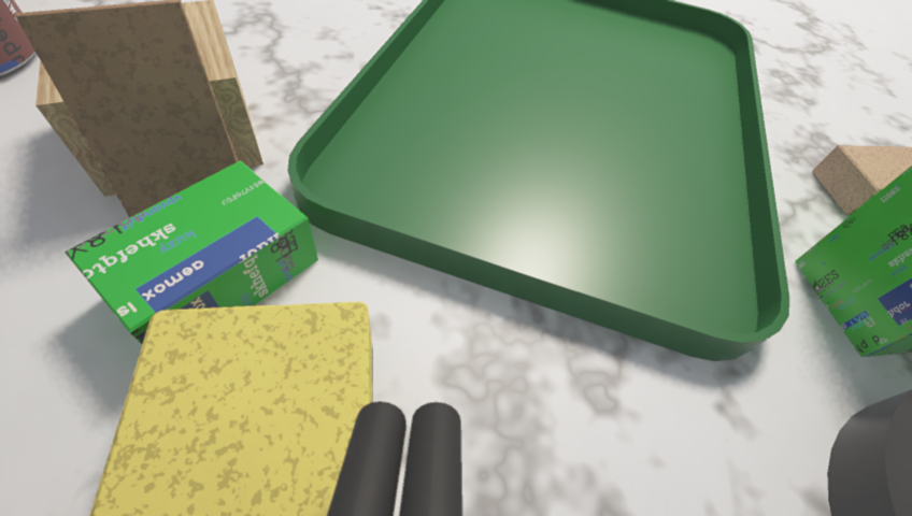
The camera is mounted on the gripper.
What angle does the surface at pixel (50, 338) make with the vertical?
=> 90 deg
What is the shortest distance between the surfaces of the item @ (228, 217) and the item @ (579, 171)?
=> 1.1cm
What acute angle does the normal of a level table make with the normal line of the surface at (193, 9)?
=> 0 deg
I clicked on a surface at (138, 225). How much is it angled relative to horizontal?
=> 0 deg
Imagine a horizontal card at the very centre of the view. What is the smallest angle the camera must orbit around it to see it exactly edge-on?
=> 54 deg
